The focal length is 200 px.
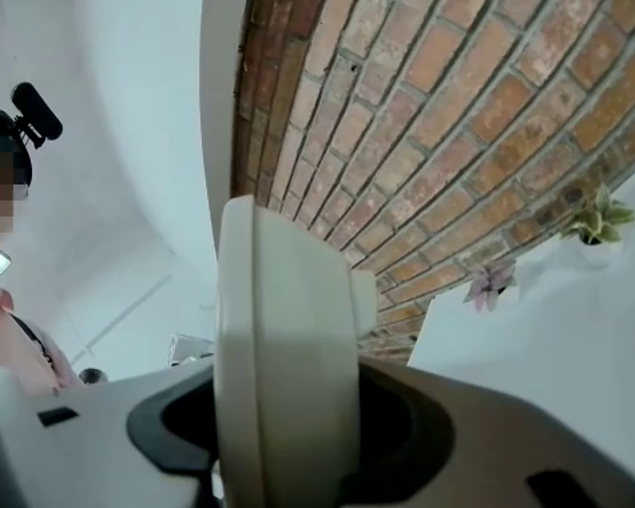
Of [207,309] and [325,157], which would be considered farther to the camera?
[207,309]

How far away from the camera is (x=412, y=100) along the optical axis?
0.268 meters

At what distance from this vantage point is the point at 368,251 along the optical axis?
0.529 metres

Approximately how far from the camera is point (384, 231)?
462 millimetres

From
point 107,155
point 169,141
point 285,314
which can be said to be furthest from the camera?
point 107,155

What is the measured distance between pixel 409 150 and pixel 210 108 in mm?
421

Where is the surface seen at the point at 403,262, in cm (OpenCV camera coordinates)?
(20.9, 2.1, 48.3)

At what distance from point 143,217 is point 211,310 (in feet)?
4.932

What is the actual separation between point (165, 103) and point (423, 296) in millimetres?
852

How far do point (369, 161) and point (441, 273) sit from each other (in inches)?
11.44

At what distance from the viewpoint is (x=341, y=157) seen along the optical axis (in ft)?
1.329

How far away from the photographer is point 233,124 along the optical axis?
462 mm

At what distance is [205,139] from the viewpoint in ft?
1.326

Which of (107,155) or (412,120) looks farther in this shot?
(107,155)

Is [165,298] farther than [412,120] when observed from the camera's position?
Yes

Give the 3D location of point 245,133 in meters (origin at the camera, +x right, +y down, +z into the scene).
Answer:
(-0.195, -0.347, 0.498)

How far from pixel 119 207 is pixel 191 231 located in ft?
6.043

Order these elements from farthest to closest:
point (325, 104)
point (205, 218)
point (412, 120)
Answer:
point (205, 218), point (325, 104), point (412, 120)

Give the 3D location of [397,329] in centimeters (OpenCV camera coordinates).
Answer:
(27.7, 25.4, 65.5)

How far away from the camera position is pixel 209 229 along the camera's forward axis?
28.93 inches

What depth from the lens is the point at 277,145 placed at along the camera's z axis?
47.2cm

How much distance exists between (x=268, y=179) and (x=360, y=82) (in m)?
0.374

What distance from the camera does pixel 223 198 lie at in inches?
25.75
